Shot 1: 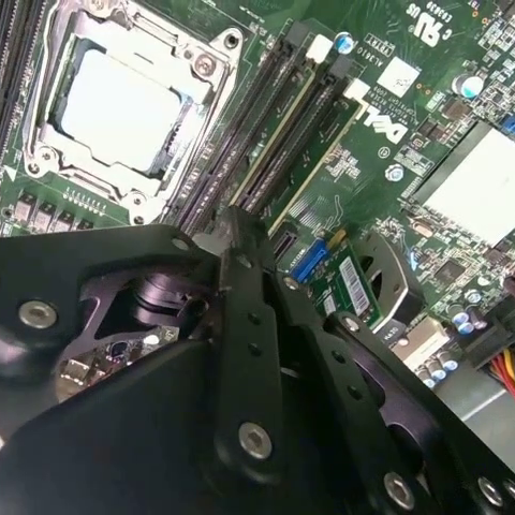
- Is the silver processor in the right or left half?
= left
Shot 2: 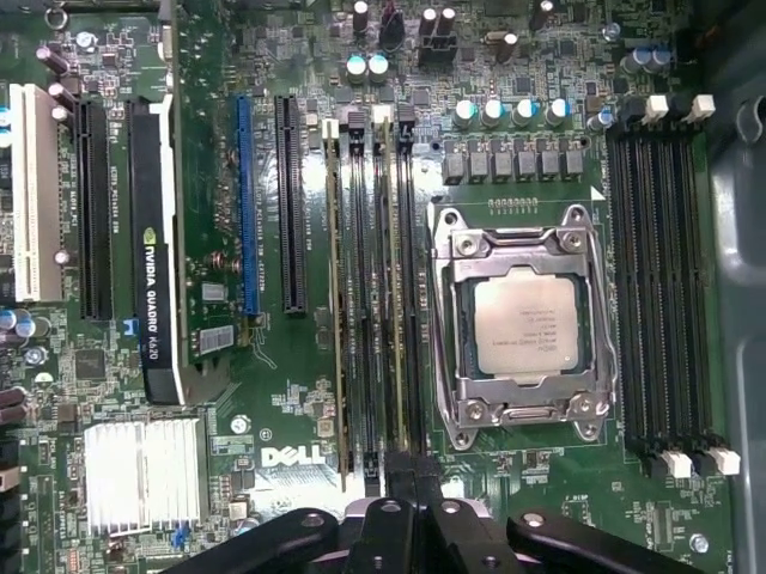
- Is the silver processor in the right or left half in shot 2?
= right
